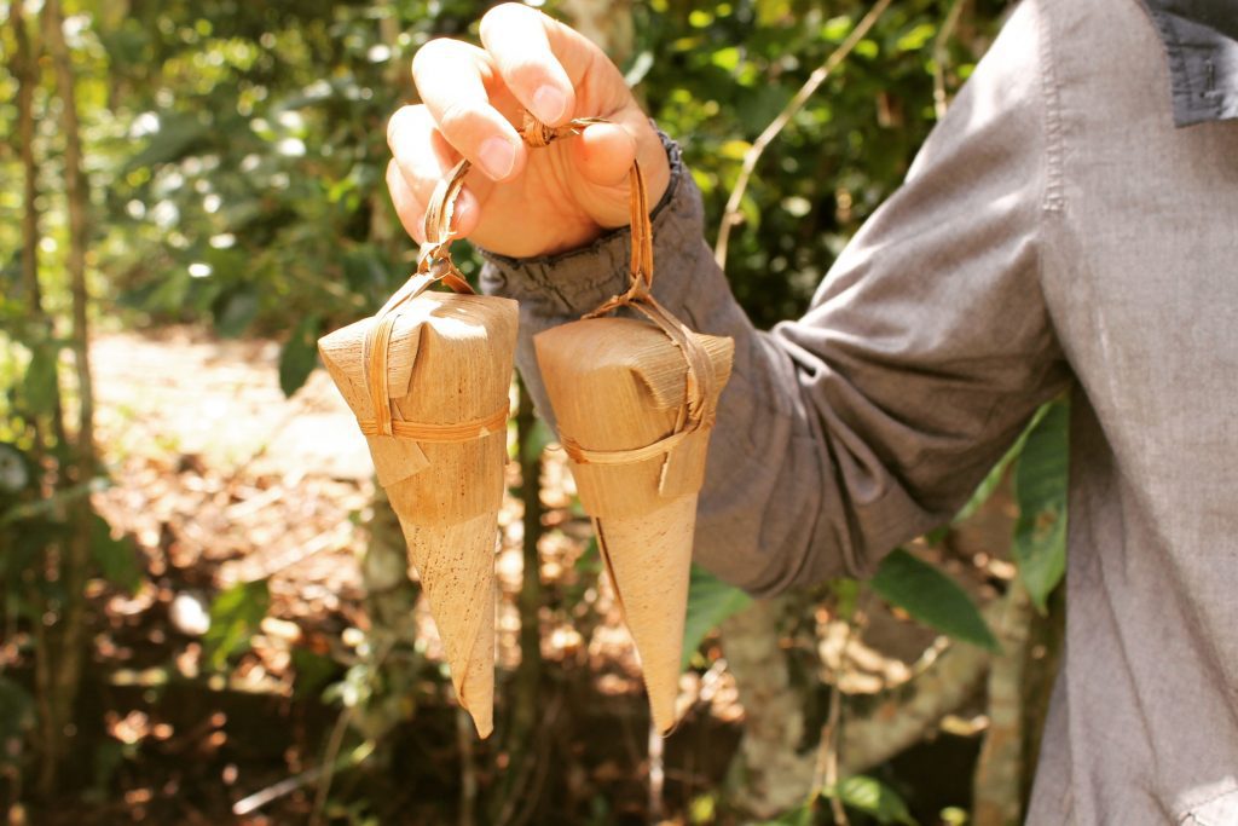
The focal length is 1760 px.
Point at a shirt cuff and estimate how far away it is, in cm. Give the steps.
Location: (608, 258)
Endpoints: (486, 293), (703, 215)
Span in the image = sqrt((703 - 486)**2 + (293 - 215)**2) = 231 px
Real span ~ 11.0 cm
Depth = focal length * real span / span in the image = 1760 * 11.0 / 231 = 83.8 cm
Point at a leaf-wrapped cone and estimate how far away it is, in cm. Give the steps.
Location: (445, 471)
Endpoints: (426, 293), (481, 734)
Span in the image = sqrt((481 - 426)**2 + (734 - 293)**2) = 444 px
Real span ~ 17.8 cm
Depth = focal length * real span / span in the image = 1760 * 17.8 / 444 = 70.6 cm
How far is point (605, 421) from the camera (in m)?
0.715
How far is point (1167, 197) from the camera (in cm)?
88.3
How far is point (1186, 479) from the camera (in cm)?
86.4
